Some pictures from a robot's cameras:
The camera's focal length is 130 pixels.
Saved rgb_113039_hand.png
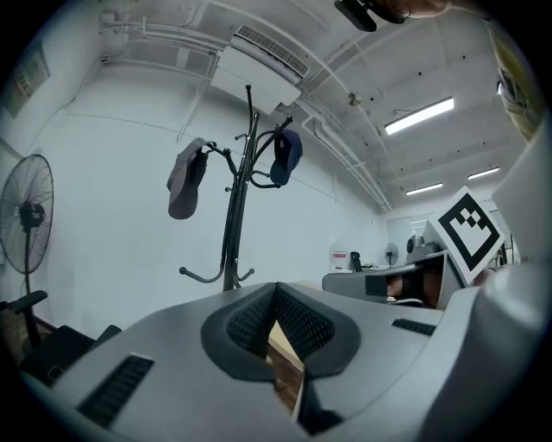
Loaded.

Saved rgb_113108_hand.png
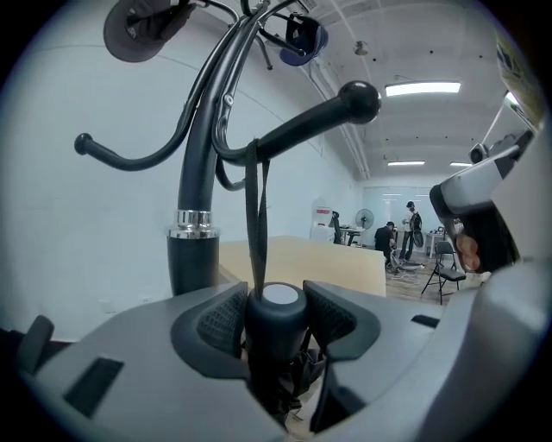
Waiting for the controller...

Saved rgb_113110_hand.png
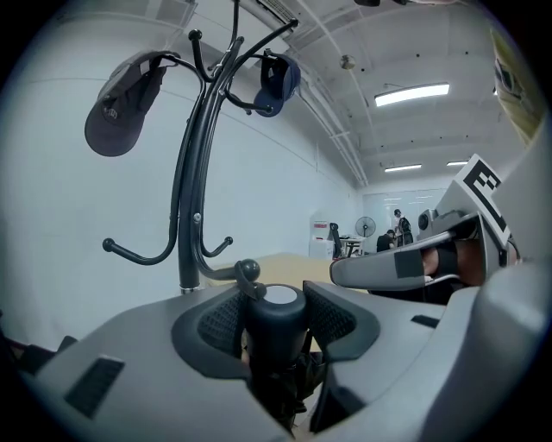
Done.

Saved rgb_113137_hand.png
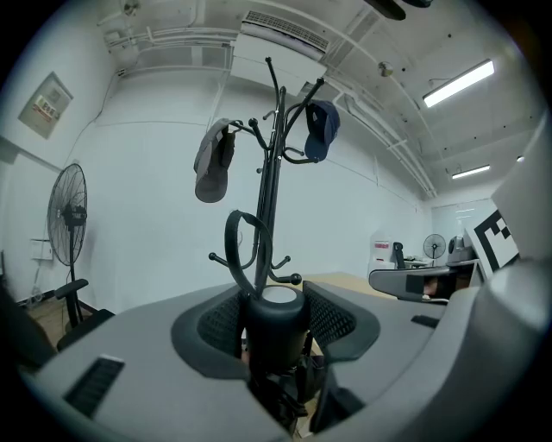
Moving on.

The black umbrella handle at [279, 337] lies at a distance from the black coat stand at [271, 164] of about 38cm.
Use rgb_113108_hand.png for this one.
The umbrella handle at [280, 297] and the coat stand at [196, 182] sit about 12cm from each other.
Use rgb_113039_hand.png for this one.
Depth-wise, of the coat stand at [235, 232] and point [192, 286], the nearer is the coat stand at [235, 232].
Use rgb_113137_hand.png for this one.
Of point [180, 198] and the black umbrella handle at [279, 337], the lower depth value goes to the black umbrella handle at [279, 337].
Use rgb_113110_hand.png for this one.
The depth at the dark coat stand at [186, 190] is 17cm.
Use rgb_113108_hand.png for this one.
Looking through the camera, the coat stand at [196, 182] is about 10cm away.
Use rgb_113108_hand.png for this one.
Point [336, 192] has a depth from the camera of 308cm.
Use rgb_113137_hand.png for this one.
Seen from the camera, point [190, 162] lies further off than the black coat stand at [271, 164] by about 69cm.
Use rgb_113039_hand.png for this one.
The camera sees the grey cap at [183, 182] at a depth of 31cm.
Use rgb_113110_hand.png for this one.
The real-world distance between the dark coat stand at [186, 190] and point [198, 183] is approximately 2cm.
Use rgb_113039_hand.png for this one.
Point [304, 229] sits 190cm from the camera.
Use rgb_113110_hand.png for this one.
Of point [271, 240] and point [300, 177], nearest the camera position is point [271, 240].
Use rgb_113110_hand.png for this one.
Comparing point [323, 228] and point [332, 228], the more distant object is point [332, 228].
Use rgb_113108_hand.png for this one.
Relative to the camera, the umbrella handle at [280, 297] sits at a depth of 9cm.
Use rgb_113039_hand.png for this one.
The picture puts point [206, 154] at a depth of 43cm.
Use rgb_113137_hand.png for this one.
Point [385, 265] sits 157cm from the camera.
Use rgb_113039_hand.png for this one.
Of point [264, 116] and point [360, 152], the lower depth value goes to point [264, 116].
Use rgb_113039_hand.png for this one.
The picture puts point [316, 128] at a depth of 182cm.
